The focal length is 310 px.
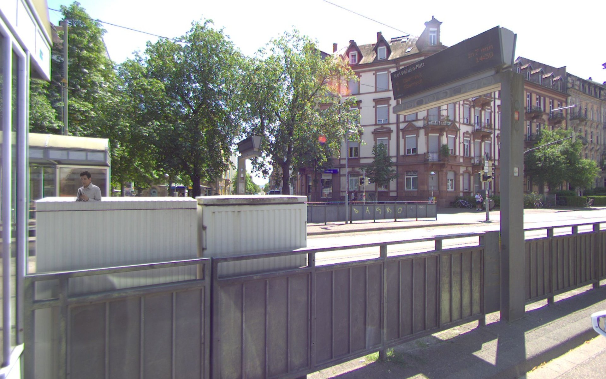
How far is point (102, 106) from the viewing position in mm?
17753

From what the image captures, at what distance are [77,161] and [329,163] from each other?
2572 cm

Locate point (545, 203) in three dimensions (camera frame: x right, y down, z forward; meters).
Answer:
(26.08, 1.25, 33.78)

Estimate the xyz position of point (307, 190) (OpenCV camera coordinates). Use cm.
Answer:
(29, -17, 4521)

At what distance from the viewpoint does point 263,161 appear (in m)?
23.2

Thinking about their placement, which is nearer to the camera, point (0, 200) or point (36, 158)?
point (0, 200)

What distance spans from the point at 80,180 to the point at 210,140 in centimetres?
1049

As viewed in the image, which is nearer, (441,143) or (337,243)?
(337,243)

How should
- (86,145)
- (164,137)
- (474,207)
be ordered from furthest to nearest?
(474,207) > (164,137) > (86,145)

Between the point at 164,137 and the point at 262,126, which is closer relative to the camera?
the point at 164,137

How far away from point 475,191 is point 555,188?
23.5m

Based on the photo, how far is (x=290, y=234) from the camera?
10.8m

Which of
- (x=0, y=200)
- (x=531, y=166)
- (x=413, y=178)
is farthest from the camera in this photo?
(x=531, y=166)

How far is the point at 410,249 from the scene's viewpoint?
826cm

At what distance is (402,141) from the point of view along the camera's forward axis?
34.2 metres

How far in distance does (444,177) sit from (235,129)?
907 inches

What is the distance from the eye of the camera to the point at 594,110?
53159mm

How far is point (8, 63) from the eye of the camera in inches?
75.1

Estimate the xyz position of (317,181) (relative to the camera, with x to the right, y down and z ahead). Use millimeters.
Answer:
(1504, -1160, 37381)

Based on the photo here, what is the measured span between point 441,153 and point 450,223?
1942 cm

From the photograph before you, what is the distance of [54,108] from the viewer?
18.9 meters

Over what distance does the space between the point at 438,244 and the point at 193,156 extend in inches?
620

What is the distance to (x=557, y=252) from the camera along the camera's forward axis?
4.13 meters
